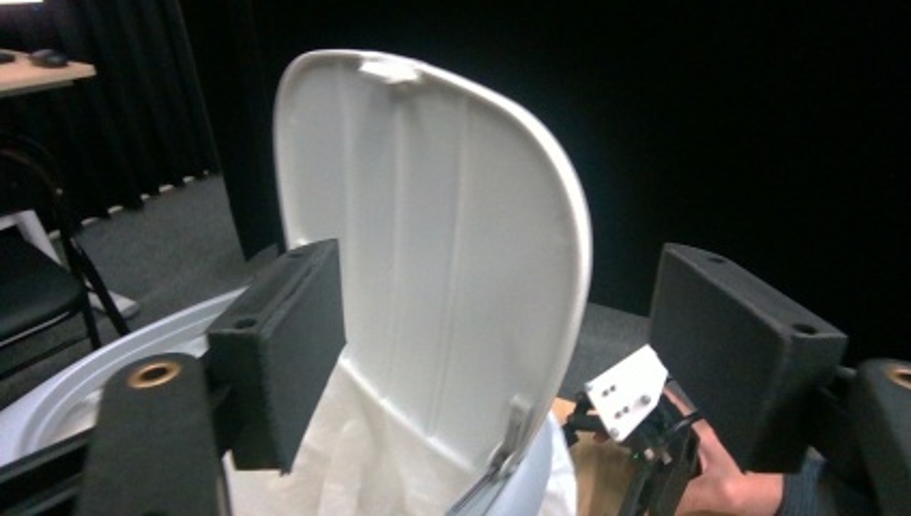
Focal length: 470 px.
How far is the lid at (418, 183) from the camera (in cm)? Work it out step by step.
Real size ≈ 14.5 cm
Edges: (354, 52), (538, 426)
Size in pixels = √((538 - 354)² + (426 - 52)²) = 417 px
Depth = focal length × real size / size in pixels = 470 × 14.5 / 417 = 16.3 cm
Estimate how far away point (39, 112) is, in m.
1.544
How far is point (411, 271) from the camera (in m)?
0.187
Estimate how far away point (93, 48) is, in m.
1.626
